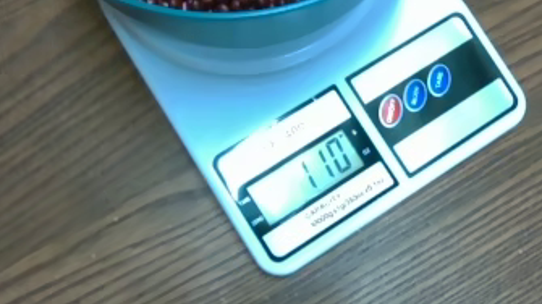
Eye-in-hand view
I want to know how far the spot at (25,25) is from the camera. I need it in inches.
11.1 in
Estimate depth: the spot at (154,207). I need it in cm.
25.6 cm
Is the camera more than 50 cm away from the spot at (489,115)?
no
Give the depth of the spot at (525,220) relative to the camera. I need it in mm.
246 mm
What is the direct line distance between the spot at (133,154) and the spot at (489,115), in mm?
173 mm
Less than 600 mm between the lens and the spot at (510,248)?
yes
